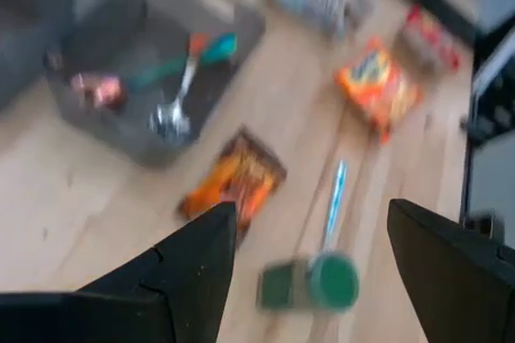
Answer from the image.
forward end effector travel left to the snack packet seen at (x=235, y=181) (m) = 0.238
the snack packet seen at (x=235, y=181) offset from gripper (L/R) (m; positive means right) = -0.053
